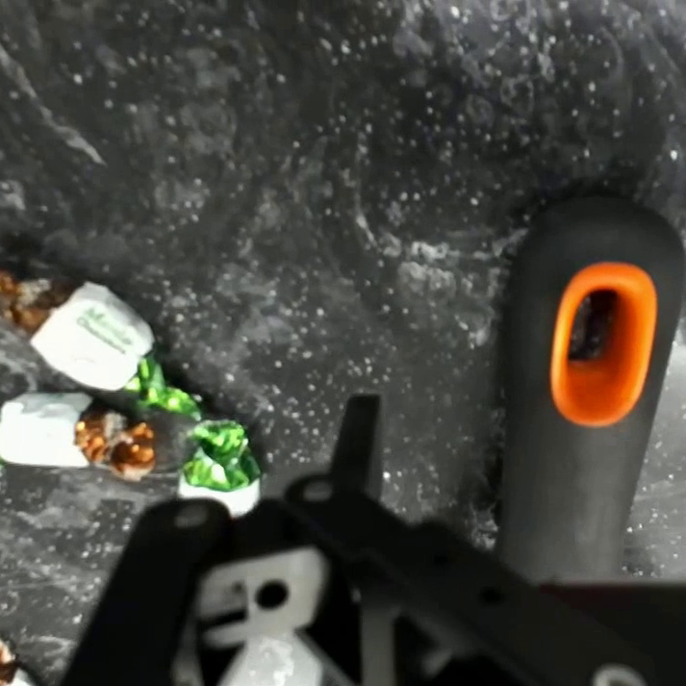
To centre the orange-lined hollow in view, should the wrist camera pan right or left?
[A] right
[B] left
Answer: [A] right
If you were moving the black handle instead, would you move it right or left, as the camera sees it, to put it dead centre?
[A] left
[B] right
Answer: [A] left
